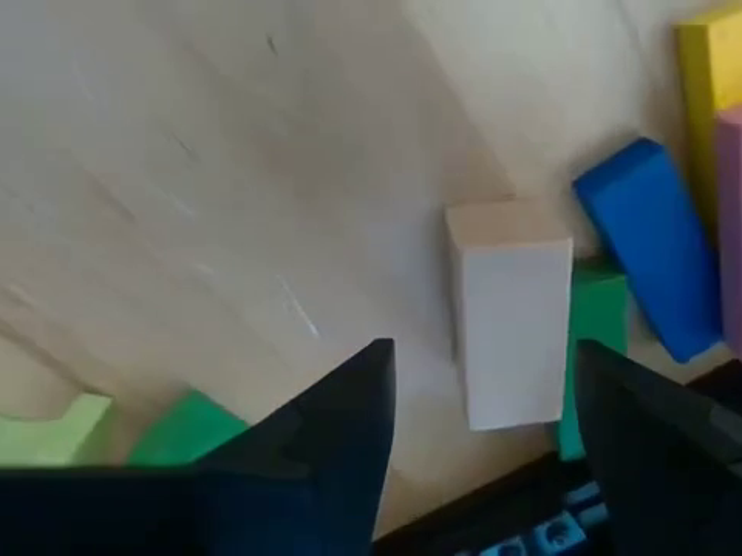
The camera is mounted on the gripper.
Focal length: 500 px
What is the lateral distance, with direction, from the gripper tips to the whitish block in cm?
Right 0.8cm.
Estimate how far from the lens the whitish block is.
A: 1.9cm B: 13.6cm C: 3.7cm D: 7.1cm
B
